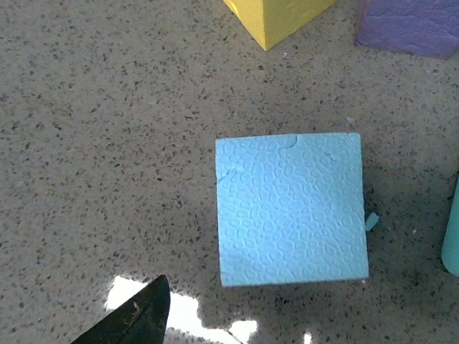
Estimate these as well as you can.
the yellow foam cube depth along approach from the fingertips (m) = 0.123
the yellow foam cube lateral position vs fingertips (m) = left 0.013
